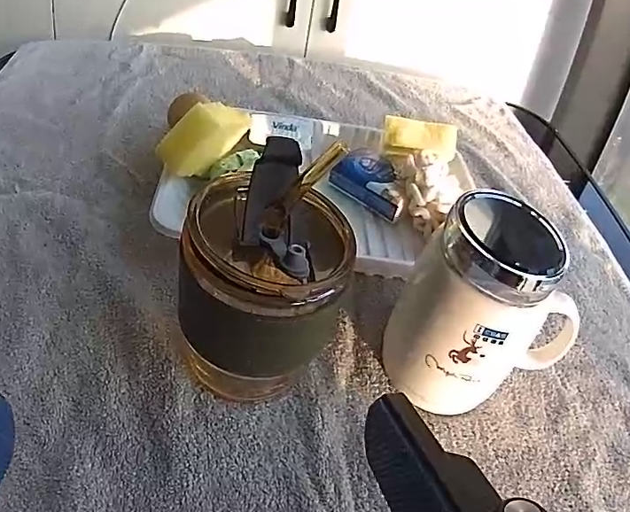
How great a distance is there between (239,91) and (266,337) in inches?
16.26

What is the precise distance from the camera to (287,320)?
25.0 centimetres

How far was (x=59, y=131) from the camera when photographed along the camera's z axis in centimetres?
47.7

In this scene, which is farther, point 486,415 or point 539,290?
point 486,415

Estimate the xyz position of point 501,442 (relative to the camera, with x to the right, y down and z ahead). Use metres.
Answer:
(0.127, 0.118, 0.329)

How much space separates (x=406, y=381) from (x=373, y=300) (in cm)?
7.9

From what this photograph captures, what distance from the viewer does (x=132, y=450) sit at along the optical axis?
27.1cm

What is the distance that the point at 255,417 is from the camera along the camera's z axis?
12.05 inches

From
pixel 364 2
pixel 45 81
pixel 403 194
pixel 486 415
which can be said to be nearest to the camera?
pixel 486 415

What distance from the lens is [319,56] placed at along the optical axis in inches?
31.26

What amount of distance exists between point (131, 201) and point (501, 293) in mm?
292

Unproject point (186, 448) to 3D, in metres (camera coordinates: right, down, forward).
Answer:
(-0.066, 0.105, 0.278)

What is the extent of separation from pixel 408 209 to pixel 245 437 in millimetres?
251

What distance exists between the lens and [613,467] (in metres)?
0.329

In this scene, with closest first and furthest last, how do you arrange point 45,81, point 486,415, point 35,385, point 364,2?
1. point 35,385
2. point 486,415
3. point 45,81
4. point 364,2

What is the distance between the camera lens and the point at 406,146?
0.466 metres

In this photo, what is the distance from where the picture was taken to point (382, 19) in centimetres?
76.5

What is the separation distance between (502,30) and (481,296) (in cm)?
67.4

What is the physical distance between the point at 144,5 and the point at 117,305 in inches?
21.33

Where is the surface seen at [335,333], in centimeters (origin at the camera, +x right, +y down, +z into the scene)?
(1.4, 5.1, 36.5)

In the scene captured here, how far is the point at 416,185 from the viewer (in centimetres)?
44.3

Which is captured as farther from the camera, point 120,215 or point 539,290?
point 120,215
